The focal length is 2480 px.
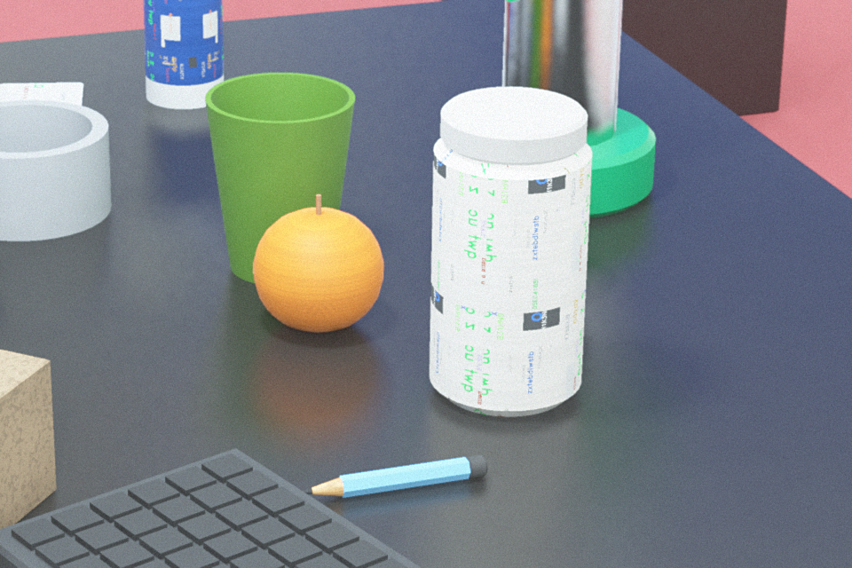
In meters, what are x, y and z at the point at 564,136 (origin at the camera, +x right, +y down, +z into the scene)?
(0.062, -0.066, 1.114)

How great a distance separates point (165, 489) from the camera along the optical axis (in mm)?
1060

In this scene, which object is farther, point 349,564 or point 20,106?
point 20,106

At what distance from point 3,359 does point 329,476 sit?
0.507ft

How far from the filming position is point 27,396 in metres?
1.054

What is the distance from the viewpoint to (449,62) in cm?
163.4

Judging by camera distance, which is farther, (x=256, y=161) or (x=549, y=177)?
(x=256, y=161)

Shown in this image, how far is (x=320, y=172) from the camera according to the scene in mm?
1273

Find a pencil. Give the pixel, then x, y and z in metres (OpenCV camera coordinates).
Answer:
(403, 477), at (-0.010, 0.086, 1.095)

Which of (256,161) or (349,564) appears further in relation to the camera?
(256,161)

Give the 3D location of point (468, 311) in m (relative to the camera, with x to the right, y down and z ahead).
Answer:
(0.019, 0.012, 1.143)

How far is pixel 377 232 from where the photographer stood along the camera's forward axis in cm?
136.7

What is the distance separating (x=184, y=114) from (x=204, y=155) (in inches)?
2.83

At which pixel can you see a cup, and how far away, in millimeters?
[275, 152], 1258 millimeters

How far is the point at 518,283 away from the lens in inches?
44.55

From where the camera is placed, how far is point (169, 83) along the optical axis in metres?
1.538

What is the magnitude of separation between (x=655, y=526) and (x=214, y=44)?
57.8 centimetres

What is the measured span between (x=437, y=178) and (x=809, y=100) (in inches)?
104.05

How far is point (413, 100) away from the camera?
1565 mm
